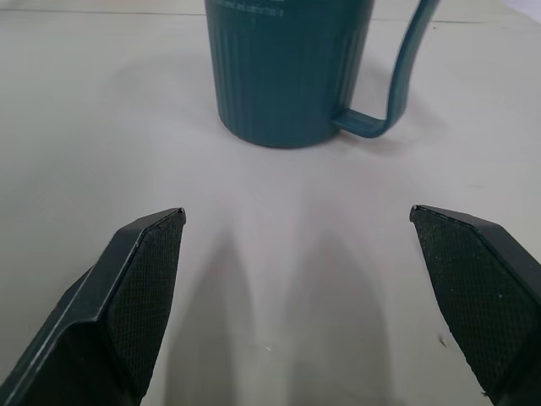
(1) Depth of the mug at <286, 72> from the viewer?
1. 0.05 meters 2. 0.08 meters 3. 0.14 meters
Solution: 3.
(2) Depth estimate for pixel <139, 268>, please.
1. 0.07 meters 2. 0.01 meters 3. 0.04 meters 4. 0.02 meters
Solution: 1.
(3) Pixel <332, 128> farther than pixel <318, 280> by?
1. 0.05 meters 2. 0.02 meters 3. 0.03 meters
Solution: 1.
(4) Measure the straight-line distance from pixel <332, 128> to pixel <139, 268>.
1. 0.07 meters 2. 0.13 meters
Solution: 2.
